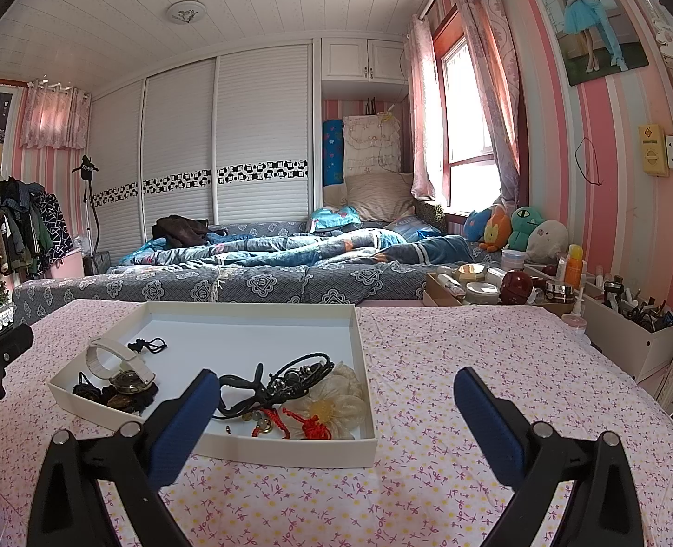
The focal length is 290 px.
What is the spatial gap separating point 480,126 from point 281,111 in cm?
177.9

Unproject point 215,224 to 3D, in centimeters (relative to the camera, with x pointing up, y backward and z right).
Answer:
(49.2, -265.1, -120.3)

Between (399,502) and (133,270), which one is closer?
(399,502)

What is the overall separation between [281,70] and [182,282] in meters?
2.520

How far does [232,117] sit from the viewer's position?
237.8cm

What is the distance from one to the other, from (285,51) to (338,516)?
3.180 m

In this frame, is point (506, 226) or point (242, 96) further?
point (242, 96)

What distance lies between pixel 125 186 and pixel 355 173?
101.62 inches

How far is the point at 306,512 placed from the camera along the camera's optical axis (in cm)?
13.5

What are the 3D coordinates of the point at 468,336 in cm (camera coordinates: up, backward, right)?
(-8.4, -35.4, 18.0)

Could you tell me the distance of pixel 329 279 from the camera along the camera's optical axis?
738 mm

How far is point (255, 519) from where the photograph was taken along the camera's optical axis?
0.410ft

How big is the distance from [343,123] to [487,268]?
2.502m

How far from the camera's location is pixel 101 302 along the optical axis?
46.1 centimetres

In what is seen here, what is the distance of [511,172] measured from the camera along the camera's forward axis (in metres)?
1.045

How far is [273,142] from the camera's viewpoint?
246.5cm

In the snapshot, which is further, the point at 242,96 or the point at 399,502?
the point at 242,96

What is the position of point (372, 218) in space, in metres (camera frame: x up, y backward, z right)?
(0.463, -2.363, 0.301)

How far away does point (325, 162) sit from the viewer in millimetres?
2684

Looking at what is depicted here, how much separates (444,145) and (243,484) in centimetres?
250.2

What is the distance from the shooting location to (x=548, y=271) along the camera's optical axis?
62.2 centimetres

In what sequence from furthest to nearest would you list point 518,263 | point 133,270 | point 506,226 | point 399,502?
point 133,270, point 506,226, point 518,263, point 399,502

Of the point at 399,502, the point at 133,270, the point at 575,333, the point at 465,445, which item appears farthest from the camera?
the point at 133,270
